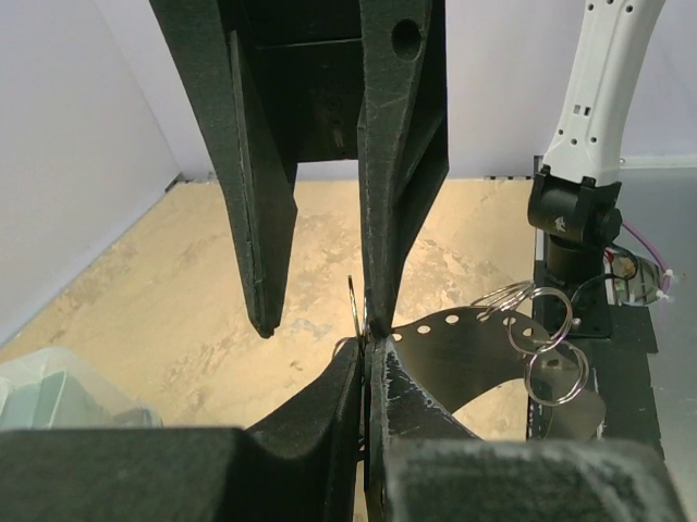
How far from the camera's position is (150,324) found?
0.665m

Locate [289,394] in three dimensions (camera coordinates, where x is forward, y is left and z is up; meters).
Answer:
(0.517, 0.063, -0.145)

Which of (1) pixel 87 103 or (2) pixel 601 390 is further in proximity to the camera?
(1) pixel 87 103

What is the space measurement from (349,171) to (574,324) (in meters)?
0.530

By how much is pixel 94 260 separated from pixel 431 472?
0.935 m

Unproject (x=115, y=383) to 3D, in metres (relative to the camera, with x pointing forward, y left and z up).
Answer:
(0.593, 0.279, -0.149)

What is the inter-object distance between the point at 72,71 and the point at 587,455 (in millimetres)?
971

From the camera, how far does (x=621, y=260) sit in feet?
1.776

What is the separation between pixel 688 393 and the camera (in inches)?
15.80

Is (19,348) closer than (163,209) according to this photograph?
Yes

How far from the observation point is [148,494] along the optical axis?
0.033 m

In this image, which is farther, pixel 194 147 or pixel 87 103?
pixel 194 147

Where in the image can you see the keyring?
[551,344]

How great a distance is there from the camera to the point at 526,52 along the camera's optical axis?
0.663 meters

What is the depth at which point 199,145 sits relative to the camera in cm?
100.0

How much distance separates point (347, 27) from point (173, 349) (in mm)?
551

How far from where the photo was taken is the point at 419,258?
0.648 meters

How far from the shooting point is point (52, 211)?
0.793m
